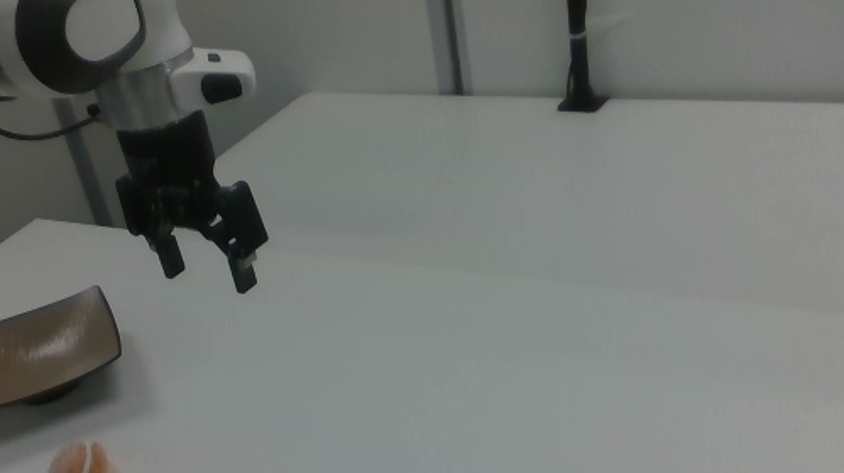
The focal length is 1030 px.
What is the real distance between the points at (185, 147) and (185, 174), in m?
0.023
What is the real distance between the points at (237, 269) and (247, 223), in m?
0.051
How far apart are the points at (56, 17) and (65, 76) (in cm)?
4.1
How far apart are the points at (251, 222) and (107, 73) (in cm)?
18.2
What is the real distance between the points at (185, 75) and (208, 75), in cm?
1.9
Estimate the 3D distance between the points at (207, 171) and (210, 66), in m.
0.091
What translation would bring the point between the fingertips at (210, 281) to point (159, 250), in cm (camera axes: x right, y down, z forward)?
-4.7, -2.8, 0.1
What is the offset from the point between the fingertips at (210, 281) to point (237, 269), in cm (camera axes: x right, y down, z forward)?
3.1, -0.9, -4.6
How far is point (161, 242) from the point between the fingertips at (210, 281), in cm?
5.9
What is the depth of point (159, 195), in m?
0.906
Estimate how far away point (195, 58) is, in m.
0.837
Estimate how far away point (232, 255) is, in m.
0.894
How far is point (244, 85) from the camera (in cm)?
83.7
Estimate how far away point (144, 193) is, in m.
0.918
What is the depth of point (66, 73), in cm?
72.2
